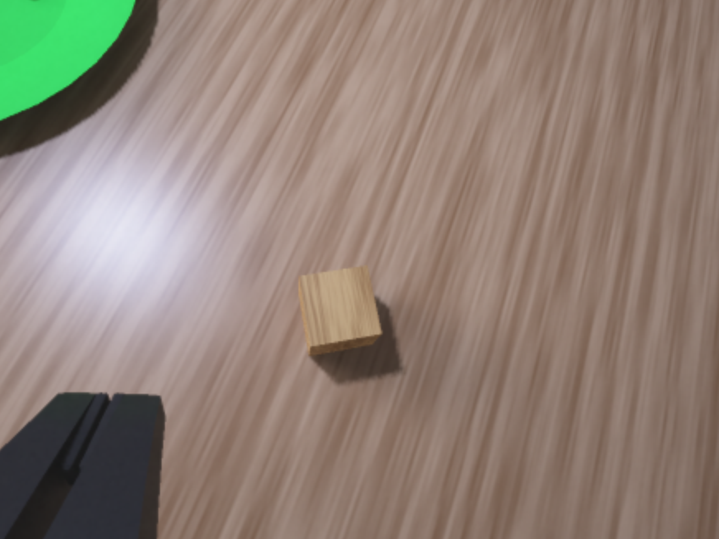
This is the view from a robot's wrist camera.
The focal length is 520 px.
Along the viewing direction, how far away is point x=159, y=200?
0.26 m.

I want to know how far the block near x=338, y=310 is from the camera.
0.22 m.

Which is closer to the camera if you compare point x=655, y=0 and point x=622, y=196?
Point x=622, y=196.

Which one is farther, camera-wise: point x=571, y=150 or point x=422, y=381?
Point x=571, y=150.

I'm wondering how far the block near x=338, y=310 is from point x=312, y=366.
0.04 m.

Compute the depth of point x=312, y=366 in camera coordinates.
0.25 m.

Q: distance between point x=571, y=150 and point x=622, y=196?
0.04 m.

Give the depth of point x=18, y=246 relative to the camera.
0.25 m.

